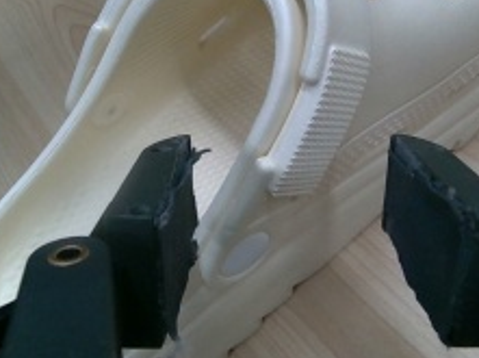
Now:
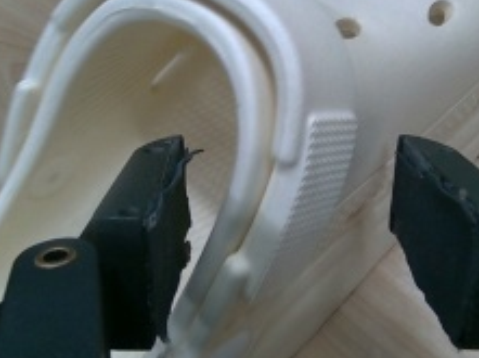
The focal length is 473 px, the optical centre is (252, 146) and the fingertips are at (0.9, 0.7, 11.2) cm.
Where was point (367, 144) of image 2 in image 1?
[377, 90]
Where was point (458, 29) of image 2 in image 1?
[467, 0]
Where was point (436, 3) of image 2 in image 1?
out of view
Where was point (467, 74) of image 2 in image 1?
[473, 43]
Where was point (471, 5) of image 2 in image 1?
out of view
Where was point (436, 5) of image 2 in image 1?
out of view
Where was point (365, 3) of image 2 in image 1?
out of view
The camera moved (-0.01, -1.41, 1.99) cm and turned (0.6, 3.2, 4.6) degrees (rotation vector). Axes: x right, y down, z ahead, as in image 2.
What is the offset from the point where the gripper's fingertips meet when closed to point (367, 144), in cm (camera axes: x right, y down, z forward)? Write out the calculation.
Match in image 1: (377, 90)
Lens distortion: small
Corrected for the turn = (377, 90) rotated by (-0.6, -3.2, -4.6) degrees = (344, 87)
Disparity in y = 87 - 144 = -57 px
Pixels from centre = 87 - 146 = -59 px
Depth = (focal length · move down - pixels from centre · move ahead) / disparity = (473 · (-1.41) - (-59) · 1.99) / (-57) = (-666.93 - (-117.41)) / (-57) = -549.52 / (-57) = 9.6 cm
Right of the camera = (x - centre x) · depth / focal length = (367 - 252) · 9.6 / 473 = 2.3 cm
Down from the camera = (y - centre y) · depth / focal length = (144 - 146) · 9.6 / 473 = 0.0 cm
From the fingertips = (right, down, depth) - fingertips = (2.3, 0.0, 9.6) - (0.9, 0.7, 11.2) = (1.4, -0.7, -1.6) cm
Is that point where the fingertips would close? maybe
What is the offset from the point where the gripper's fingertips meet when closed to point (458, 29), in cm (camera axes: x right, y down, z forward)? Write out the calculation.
Match in image 1: (467, 0)
Lens distortion: small
Corrected for the turn = (467, 0) rotated by (-0.6, -3.2, -4.6) degrees = (424, -7)
Disparity in y = -7 - 29 = -36 px
Pixels from centre = -7 - 146 = -153 px
Depth = (focal length · move down - pixels from centre · move ahead) / disparity = (473 · (-1.41) - (-153) · 1.99) / (-36) = (-666.93 - (-304.47)) / (-36) = -362.46 / (-36) = 10.1 cm
Right of the camera = (x - centre x) · depth / focal length = (458 - 252) · 10.1 / 473 = 4.4 cm
Down from the camera = (y - centre y) · depth / focal length = (29 - 146) · 10.1 / 473 = -2.5 cm
From the fingertips = (right, down, depth) - fingertips = (4.4, -2.5, 10.1) - (0.9, 0.7, 11.2) = (3.5, -3.2, -1.1) cm
Is that point where the fingertips would close? no
